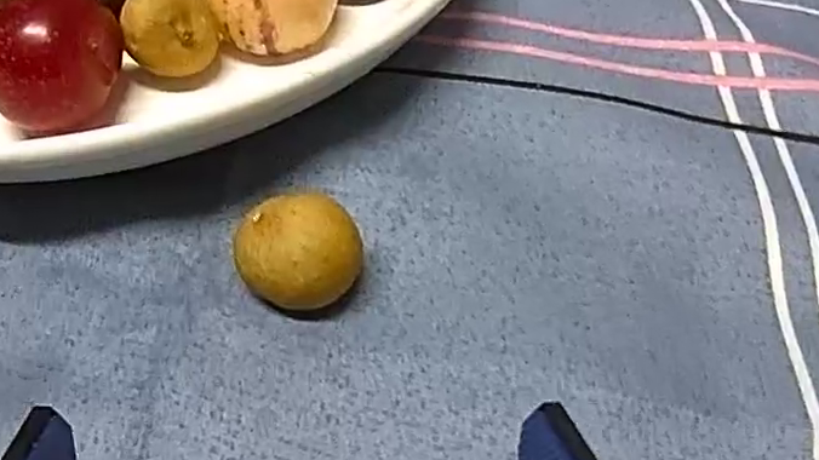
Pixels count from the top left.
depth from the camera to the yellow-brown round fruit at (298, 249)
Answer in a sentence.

The distance from the camera to the yellow-brown round fruit at (298, 249) is 15.2 centimeters.

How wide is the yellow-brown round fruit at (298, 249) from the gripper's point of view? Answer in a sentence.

The yellow-brown round fruit at (298, 249) measures 2.7 centimeters across.

